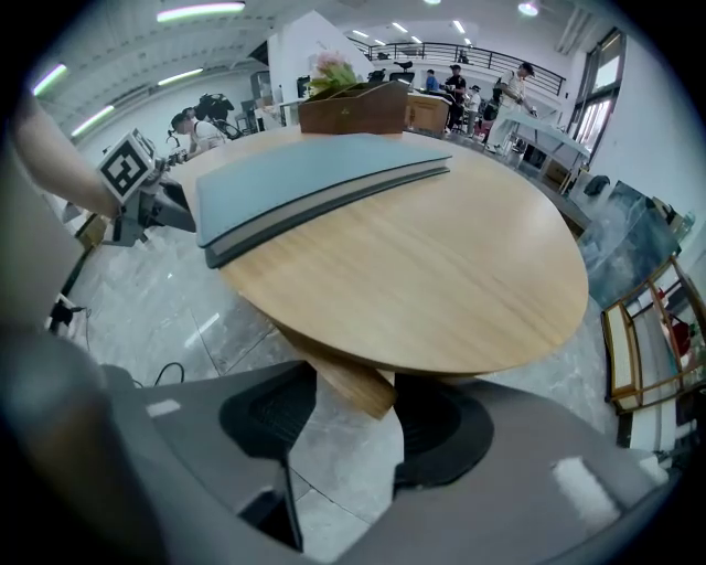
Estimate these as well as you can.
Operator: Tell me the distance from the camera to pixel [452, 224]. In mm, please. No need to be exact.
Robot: Approximately 80mm.
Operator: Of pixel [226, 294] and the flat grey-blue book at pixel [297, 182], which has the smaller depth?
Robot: The flat grey-blue book at pixel [297, 182].
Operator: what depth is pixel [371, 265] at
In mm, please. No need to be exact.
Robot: Approximately 61mm.
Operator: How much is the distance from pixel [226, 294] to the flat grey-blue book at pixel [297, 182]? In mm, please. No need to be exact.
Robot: Approximately 683mm.
